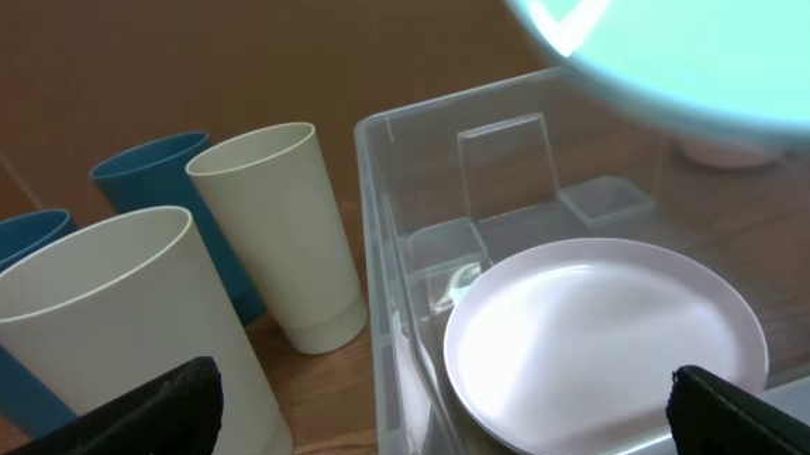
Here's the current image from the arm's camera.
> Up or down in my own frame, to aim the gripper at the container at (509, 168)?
down
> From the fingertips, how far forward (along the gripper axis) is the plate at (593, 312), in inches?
7.4in
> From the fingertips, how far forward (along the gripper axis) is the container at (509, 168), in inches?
14.3in
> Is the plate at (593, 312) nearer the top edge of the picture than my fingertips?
yes
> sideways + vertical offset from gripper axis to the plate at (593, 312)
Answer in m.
right by 0.101m, down by 0.127m
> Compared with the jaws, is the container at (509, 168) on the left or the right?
right
